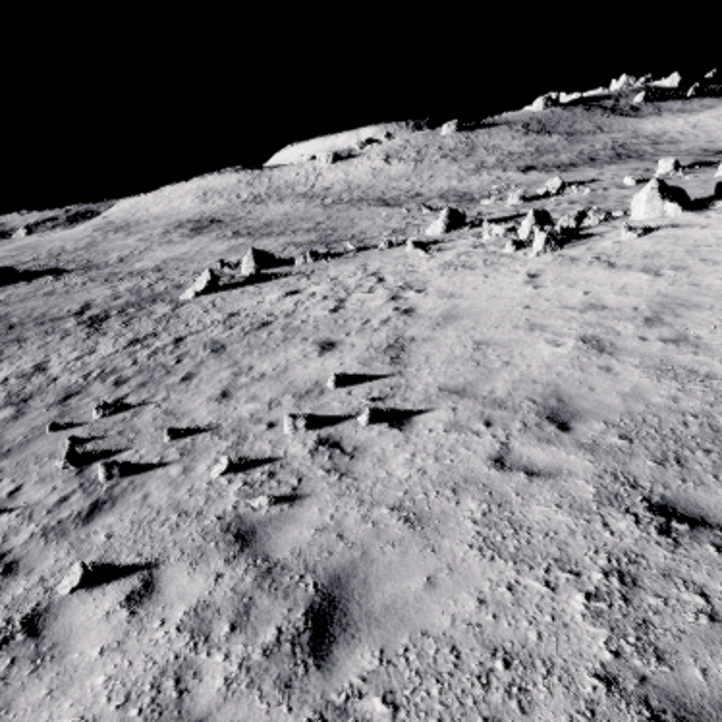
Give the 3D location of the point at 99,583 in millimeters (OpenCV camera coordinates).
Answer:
(-2677, 2257, 6102)

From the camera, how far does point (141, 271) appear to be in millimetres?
42034

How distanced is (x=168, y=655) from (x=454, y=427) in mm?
4476

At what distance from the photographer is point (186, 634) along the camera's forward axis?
204 inches

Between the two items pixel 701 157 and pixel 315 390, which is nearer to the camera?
pixel 315 390

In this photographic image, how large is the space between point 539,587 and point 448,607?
2.33ft

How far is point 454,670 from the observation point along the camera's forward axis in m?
4.52

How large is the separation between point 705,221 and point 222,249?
36.1 metres

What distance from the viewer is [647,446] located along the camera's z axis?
695 cm

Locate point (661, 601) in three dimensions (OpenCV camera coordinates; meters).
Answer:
(2.06, 1.67, 4.89)

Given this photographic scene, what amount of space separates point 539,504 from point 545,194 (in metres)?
42.7

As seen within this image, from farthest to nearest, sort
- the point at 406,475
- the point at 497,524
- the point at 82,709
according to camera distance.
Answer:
the point at 406,475 → the point at 497,524 → the point at 82,709

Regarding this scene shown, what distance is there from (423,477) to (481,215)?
115ft

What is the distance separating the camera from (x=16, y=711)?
4.61 meters

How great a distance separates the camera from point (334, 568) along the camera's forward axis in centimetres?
577

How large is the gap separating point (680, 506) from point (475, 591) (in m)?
2.02

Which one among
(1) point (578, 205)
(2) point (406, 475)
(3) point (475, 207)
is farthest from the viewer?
(3) point (475, 207)

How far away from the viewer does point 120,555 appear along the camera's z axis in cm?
657

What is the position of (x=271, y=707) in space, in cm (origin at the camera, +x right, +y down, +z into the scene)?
(-65, 237, 438)

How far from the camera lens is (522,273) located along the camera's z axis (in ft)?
54.2

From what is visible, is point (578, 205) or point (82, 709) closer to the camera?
point (82, 709)

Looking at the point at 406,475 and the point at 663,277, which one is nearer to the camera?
the point at 406,475

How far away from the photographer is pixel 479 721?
4129 mm
